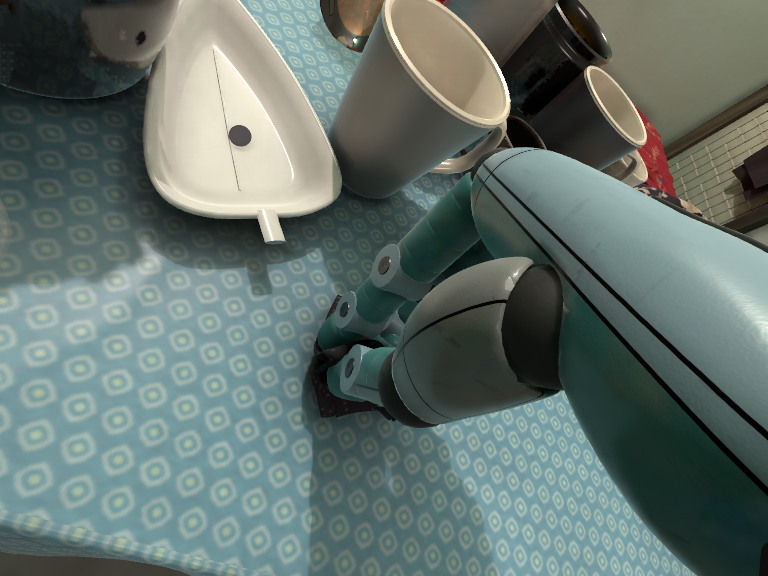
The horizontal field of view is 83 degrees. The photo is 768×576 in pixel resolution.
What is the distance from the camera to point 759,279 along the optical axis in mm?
62

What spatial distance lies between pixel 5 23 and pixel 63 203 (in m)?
0.064

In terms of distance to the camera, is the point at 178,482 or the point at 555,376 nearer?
the point at 555,376

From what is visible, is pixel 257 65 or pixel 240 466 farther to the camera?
pixel 257 65

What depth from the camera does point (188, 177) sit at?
215 mm

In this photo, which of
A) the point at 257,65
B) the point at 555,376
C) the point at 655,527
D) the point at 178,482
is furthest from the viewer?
the point at 257,65

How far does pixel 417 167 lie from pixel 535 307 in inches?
7.00

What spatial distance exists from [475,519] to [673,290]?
209mm

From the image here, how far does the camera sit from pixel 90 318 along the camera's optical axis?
0.170 meters

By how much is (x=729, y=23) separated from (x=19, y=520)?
6.297 ft

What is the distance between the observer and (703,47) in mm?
1412

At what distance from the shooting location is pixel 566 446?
0.982ft

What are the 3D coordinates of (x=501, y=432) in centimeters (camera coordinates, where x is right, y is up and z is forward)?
(7.3, -9.0, 27.0)

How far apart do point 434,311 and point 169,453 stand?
12.9 centimetres

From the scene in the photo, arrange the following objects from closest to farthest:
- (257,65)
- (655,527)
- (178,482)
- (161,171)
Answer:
(655,527), (178,482), (161,171), (257,65)

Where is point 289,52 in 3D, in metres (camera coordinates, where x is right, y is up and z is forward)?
(-0.065, 0.163, 0.300)

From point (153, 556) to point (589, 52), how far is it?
45.2 cm

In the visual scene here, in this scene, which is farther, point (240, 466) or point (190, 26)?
point (190, 26)

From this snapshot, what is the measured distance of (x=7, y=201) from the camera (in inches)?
6.69

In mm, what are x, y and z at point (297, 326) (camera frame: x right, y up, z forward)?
(-44, -19, 219)

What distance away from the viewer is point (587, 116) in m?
0.343

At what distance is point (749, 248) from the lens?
0.071 metres

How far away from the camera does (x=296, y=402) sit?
203 mm
